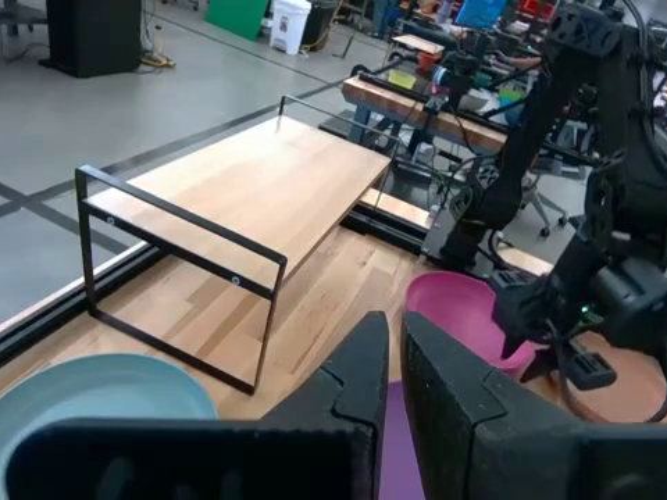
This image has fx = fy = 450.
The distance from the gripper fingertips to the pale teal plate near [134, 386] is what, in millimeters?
About 404 millimetres straight-line.
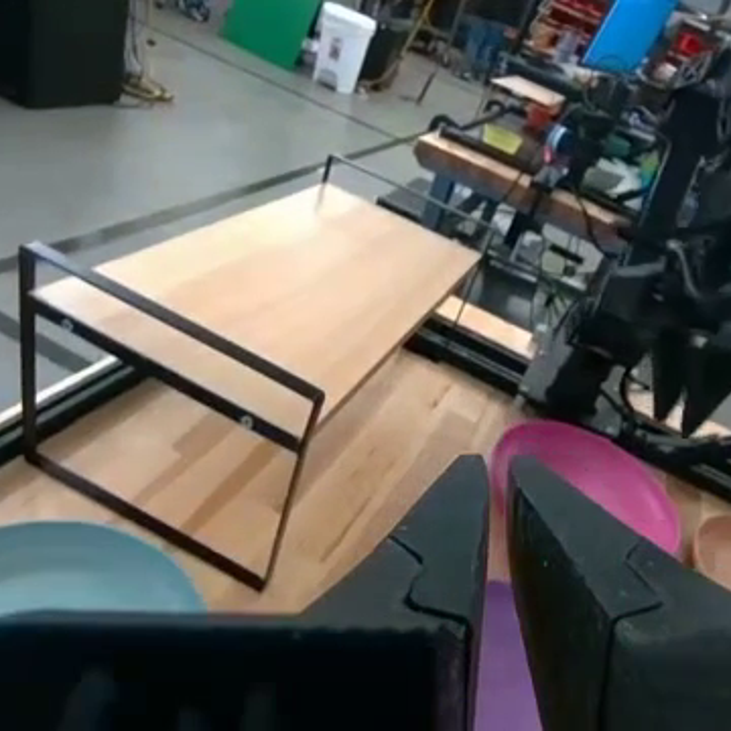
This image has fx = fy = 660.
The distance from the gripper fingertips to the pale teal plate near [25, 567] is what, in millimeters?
About 416 millimetres straight-line.
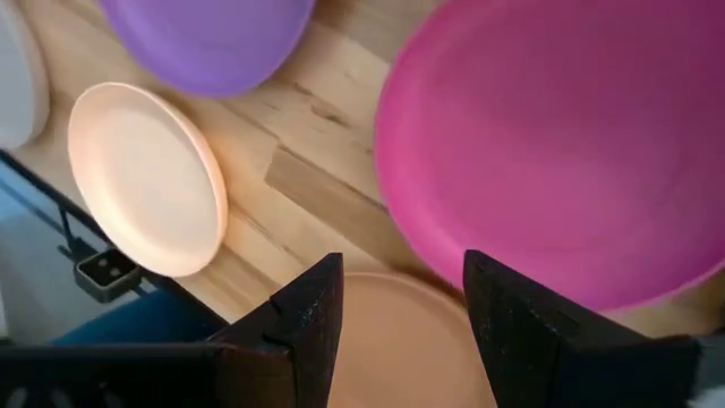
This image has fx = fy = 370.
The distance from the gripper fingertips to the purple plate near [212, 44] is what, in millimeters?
About 249 millimetres straight-line.
